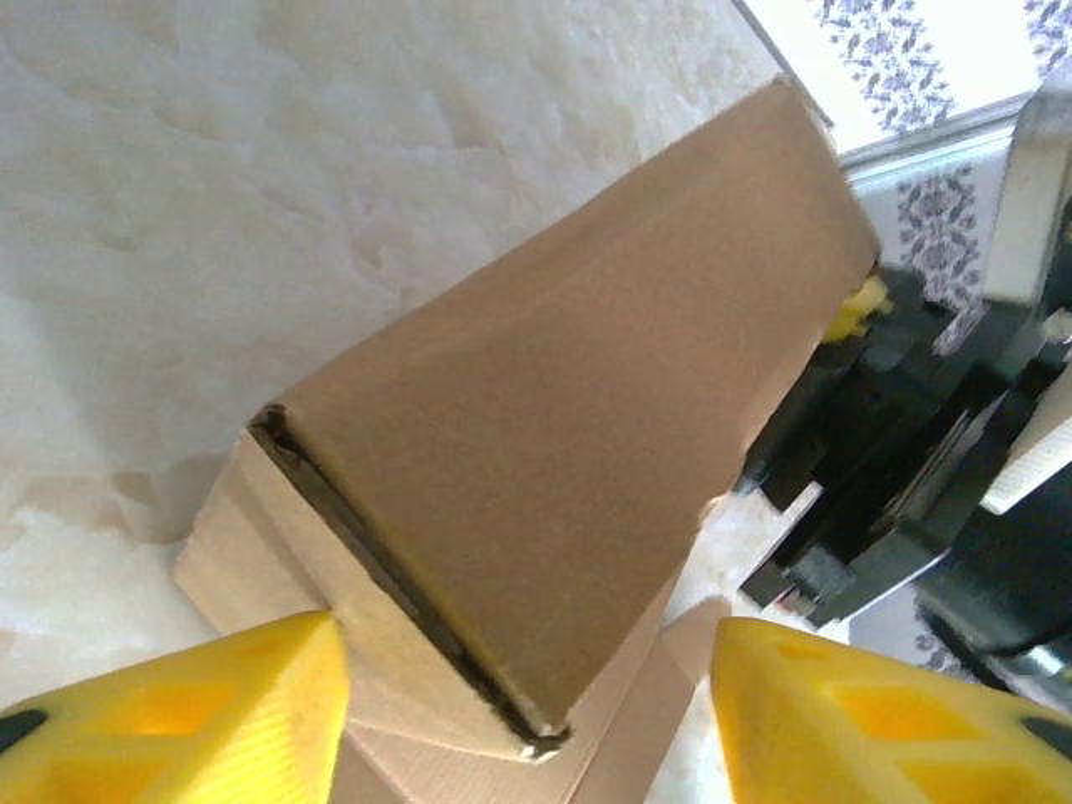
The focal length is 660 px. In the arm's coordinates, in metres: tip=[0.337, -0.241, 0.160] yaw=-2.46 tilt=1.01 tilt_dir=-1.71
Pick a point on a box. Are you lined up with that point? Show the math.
Box: at (486, 484)
Where the gripper would land if lowered vertically: (530, 648)
Offset right in the image ≈ -0.014 m
Offset up in the image ≈ 0.022 m
Image right, in the arm's axes = (cos(yaw), sin(yaw)) = (cos(-2.46), sin(-2.46)) = (-0.777, -0.630)
Image up, in the arm's axes = (-sin(yaw), cos(yaw)) = (0.630, -0.777)
Move = offset right · image right + offset up · image up = -0.014 · (-0.777, -0.630) + 0.022 · (0.630, -0.777) = (0.025, -0.008) m
Target = tip + move = (0.337, -0.241) + (0.025, -0.008) = (0.362, -0.249) m
Length of the move = √(0.025² + (-0.008)²) = 0.026 m
Lined up (within 0.02 m)? 0.026 ≥ 0.02, so no
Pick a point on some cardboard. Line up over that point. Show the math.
Cardboard: at (612, 757)
Where the gripper would land if lowered vertically: (530, 648)
Offset right in the image ≈ 0.222 m
Offset up in the image ≈ -0.103 m
Image right, in the arm's axes = (cos(yaw), sin(yaw)) = (cos(-2.46), sin(-2.46)) = (-0.777, -0.630)
Image up, in the arm's axes = (-sin(yaw), cos(yaw)) = (0.630, -0.777)
Move = offset right · image right + offset up · image up = 0.222 · (-0.777, -0.630) + (-0.103) · (0.630, -0.777) = (-0.237, -0.060) m
Target = tip + move = (0.337, -0.241) + (-0.237, -0.060) = (0.100, -0.301) m
Length of the move = √((-0.237)² + (-0.060)²) = 0.244 m
Lined up to begin with (within 0.02 m)? 0.244 ≥ 0.02, so no
